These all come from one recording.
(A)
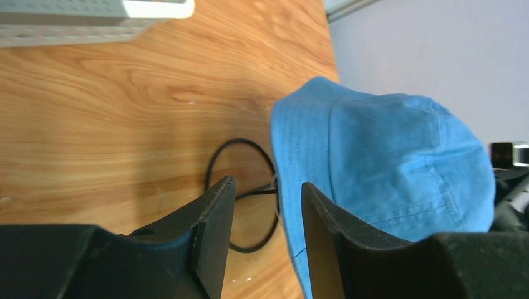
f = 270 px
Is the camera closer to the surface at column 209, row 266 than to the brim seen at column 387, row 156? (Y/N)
Y
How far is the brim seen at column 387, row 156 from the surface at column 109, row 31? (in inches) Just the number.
9.0
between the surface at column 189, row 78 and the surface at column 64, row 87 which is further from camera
surface at column 189, row 78
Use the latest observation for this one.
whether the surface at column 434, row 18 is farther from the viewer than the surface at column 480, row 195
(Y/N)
Y
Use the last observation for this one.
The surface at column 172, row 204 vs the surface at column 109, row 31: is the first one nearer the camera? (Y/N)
N
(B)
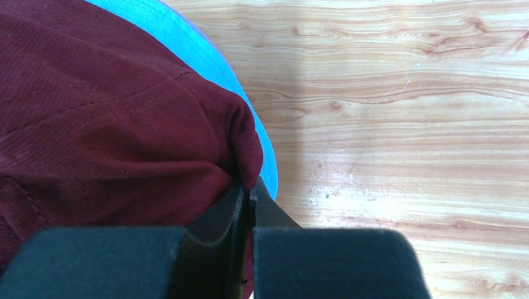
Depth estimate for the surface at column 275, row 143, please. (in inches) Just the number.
10.7
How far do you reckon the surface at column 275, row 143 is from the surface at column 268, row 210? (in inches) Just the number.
7.0
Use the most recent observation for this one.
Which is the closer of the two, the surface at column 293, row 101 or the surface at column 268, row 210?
surface at column 268, row 210
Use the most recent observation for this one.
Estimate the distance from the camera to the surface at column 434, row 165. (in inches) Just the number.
9.8
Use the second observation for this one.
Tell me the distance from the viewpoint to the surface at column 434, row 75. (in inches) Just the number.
9.6
